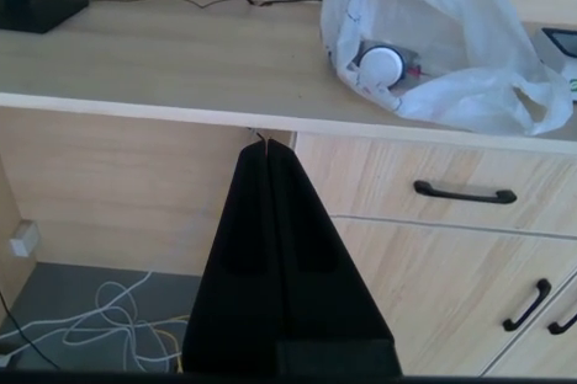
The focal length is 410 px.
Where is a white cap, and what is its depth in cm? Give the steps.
Location: (381, 64)
Edges: (360, 66), (403, 66)
Apparent size = 403 - 360 = 43 px
True size ≈ 5.6 cm
Distance from the camera = focal length · true size / apparent size = 410 · 5.6 / 43 = 53.4 cm
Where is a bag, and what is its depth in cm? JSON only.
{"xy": [417, 0], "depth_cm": 64.5}
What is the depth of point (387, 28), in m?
0.685
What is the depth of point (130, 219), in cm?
127.9
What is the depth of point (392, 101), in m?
0.458
